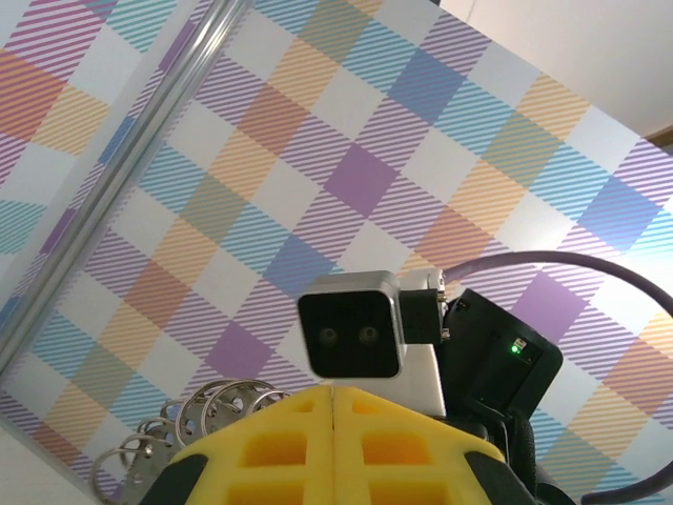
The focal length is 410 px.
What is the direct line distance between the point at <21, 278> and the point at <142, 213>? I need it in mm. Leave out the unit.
212

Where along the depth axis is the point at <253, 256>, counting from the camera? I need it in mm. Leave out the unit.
680

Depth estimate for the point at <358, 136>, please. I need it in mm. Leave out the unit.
654

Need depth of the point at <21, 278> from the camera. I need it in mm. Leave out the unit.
657

